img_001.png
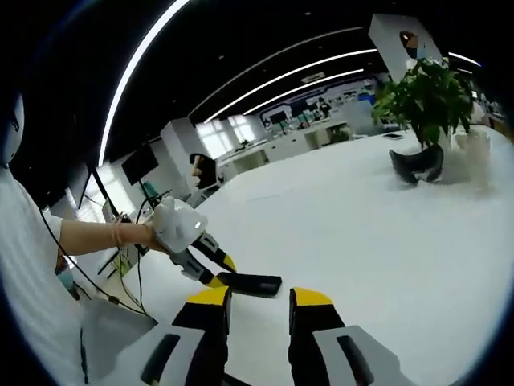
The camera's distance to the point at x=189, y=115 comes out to 140.5 inches.
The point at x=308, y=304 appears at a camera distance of 3.2 inches.
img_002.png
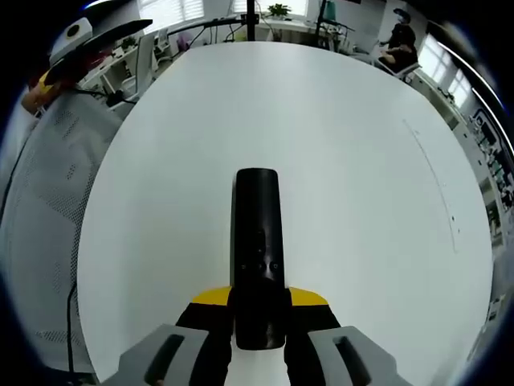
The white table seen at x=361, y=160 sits 7.0 inches from the camera.
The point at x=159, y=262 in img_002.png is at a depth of 5.2 inches.
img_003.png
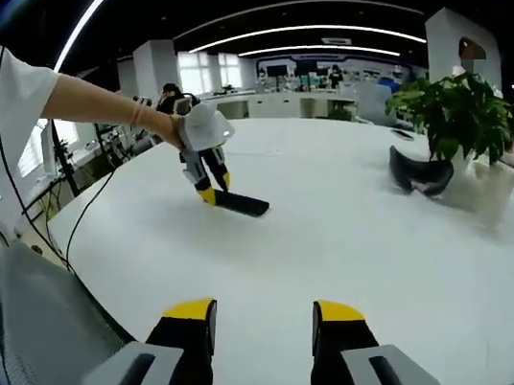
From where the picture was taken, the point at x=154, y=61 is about 109.2 inches away.
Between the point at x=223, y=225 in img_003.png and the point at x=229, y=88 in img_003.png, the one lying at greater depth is the point at x=229, y=88 in img_003.png.
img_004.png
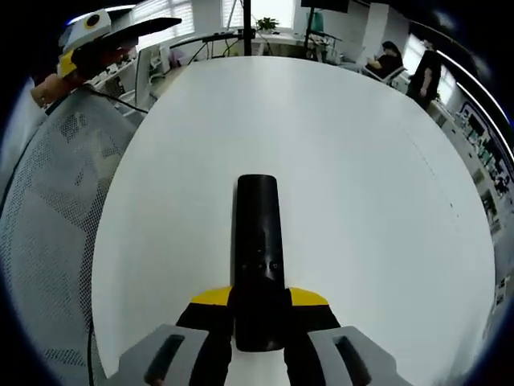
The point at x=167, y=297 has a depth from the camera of 4.7 inches.
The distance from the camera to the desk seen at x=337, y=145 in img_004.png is 8.2 inches.
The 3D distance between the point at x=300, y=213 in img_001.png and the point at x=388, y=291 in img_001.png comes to 12.4 inches.
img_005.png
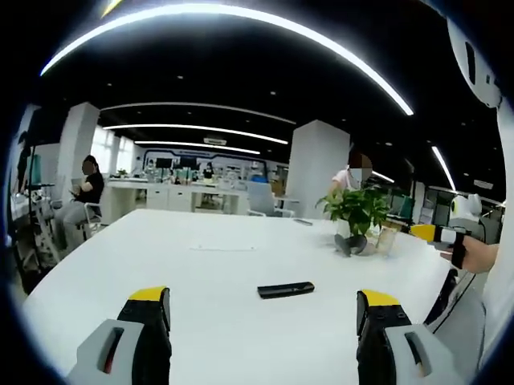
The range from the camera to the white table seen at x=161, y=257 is 17.2 inches.
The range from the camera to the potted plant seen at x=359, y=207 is 27.7 inches.
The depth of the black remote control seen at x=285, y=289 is 15.0 inches.
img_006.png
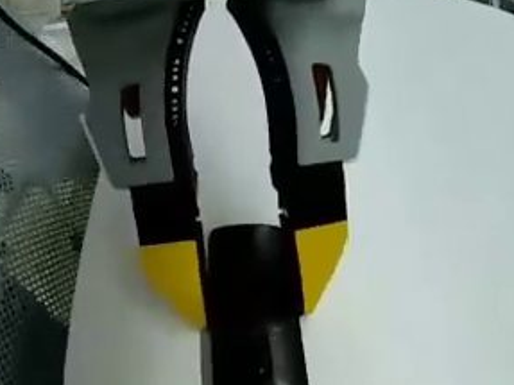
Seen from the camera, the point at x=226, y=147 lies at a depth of 9.6 inches.
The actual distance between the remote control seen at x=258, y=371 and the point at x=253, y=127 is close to 6.6 inches.
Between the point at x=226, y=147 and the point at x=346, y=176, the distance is 3.0 inches.
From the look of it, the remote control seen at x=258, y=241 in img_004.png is 4.7 inches from the camera.
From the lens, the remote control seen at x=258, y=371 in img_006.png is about 5.5 inches away.
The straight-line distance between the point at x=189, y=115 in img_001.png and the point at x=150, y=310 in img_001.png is 172.7 inches.
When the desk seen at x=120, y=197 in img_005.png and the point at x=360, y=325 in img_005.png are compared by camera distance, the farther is the desk seen at x=120, y=197 in img_005.png.
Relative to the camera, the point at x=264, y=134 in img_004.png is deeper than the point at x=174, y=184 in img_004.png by 1.6 inches.
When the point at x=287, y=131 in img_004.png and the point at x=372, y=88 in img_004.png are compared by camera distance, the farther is the point at x=372, y=88 in img_004.png.
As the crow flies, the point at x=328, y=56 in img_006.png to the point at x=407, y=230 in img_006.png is 4.7 inches.
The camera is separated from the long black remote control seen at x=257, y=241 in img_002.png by 4.7 inches.
